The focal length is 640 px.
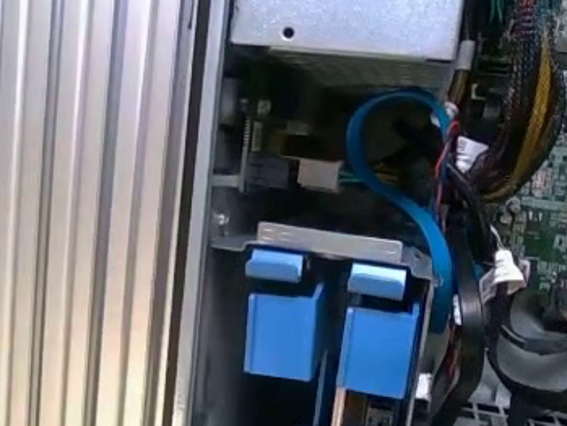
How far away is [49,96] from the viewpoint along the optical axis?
385 mm

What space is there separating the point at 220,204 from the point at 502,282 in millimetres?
106

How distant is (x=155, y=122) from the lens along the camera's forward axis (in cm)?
36.9

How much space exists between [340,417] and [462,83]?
17.4 cm

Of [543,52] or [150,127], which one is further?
[150,127]

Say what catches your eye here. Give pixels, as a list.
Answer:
- blue cable (419, 215)

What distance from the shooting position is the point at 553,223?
1.000 ft

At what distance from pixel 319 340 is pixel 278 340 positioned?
0.043 feet

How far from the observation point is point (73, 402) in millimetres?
392

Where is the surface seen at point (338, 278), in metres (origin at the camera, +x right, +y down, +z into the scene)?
(0.017, 0.021, 0.203)

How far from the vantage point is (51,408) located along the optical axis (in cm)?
39.6

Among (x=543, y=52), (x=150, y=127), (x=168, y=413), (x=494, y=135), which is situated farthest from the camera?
(x=150, y=127)

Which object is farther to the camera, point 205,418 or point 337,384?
point 205,418

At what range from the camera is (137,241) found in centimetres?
37.8

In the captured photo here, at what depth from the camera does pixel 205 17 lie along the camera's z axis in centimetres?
18.2

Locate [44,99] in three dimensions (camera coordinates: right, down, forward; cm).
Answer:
(-14.1, -6.6, 38.2)

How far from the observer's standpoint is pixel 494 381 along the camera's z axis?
1.019 feet

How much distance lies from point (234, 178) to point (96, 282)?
210 millimetres
